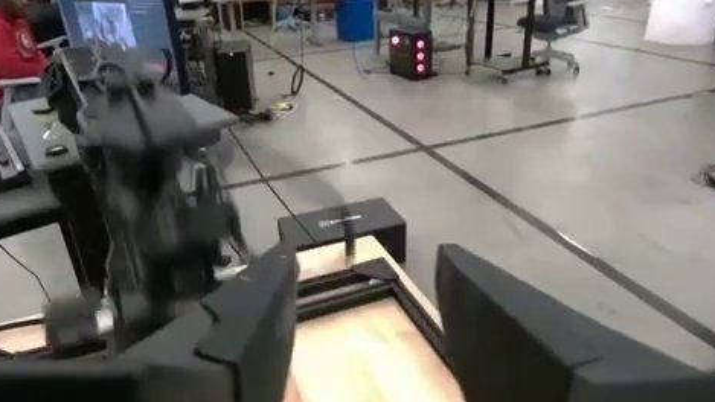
Query: Check if the surface at [706, 288] is closer to camera than the surface at [467, 209]. Write 1 for yes and 0 for no.
Result: 1
Query: I'd like the distance from the camera to the surface at [75, 303]. (Unit: m)
Result: 0.32
Query: Figure out whether the surface at [654, 314] or the surface at [31, 134] is nearer the camera.
Result: surface at [31, 134]
Query: what depth is the surface at [311, 40] at
(Unit: m)
Result: 6.56
Query: From the surface at [311, 40], how far is the surface at [75, 303], in m?
Result: 6.64
Query: Distance of the surface at [560, 322] from the lens, in m?
Result: 0.07
Query: What is the direct line distance between the surface at [654, 314] and the surface at [560, 322], in m?
Result: 2.30
